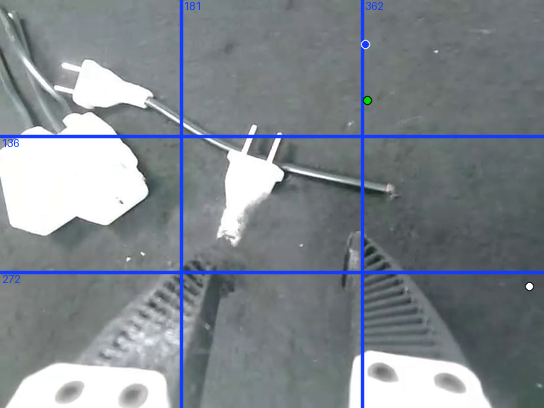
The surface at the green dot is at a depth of 17.0 centimetres.
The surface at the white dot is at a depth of 13.7 centimetres.
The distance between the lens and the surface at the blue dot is 17.6 centimetres.
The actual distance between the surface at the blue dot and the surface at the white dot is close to 11.9 centimetres.
